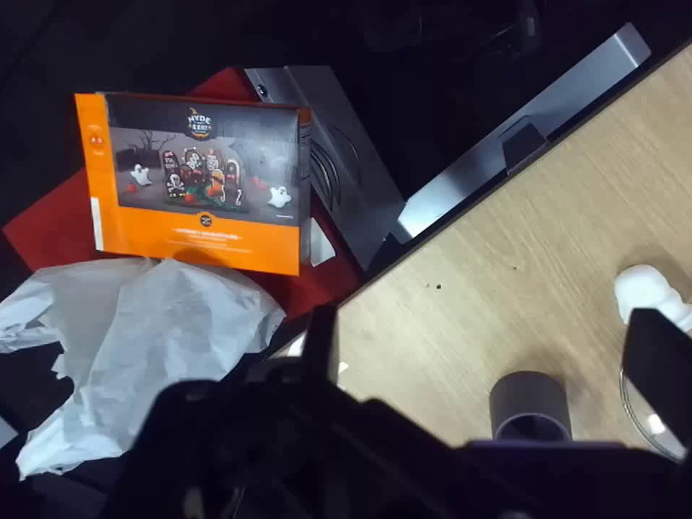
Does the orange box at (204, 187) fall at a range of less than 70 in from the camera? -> Yes
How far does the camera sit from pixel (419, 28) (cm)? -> 58.6 cm
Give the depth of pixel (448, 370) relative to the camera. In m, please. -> 0.683 m
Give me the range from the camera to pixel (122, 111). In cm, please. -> 84.9 cm
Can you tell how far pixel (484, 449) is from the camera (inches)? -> 3.7 in
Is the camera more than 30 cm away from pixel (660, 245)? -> Yes
